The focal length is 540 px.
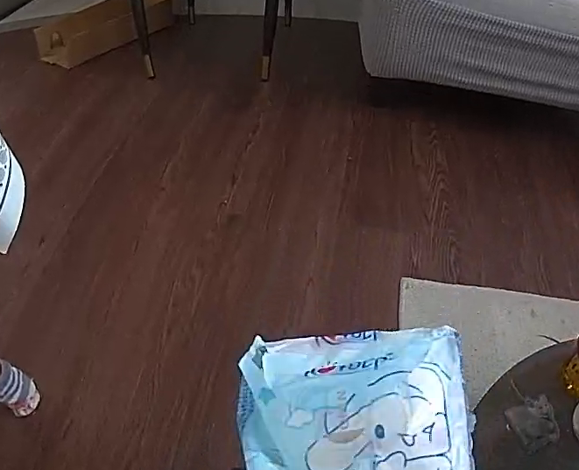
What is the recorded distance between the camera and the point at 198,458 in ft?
1.938

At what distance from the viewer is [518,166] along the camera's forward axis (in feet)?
3.411

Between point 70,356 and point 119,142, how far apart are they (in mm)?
536

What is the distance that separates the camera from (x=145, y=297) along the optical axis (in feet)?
2.548

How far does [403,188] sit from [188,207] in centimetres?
38.1

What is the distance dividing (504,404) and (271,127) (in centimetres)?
78.3

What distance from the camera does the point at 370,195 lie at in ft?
3.113

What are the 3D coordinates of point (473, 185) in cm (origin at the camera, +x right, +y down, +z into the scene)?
(34.4, -10.3, 98.4)

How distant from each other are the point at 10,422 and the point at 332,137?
784 millimetres

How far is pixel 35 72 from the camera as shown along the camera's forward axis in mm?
1419

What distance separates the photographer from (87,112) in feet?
3.936

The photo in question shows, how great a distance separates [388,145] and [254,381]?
0.988 metres

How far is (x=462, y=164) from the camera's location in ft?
3.392

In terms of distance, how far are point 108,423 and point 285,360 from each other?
1.919 feet

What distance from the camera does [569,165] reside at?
3.487 ft

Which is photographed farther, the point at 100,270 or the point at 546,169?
the point at 546,169

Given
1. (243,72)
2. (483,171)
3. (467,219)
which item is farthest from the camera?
(243,72)

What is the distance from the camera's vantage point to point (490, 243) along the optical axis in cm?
86.6

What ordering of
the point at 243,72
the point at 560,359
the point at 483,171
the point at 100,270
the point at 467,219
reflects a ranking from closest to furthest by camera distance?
the point at 560,359 < the point at 100,270 < the point at 467,219 < the point at 483,171 < the point at 243,72

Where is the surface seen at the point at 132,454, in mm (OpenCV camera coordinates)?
(-197, 255, 593)

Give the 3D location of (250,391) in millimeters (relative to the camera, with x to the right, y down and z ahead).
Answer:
(-10, 37, 125)

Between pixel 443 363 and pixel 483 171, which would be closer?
pixel 443 363

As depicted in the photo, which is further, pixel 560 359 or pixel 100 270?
pixel 100 270
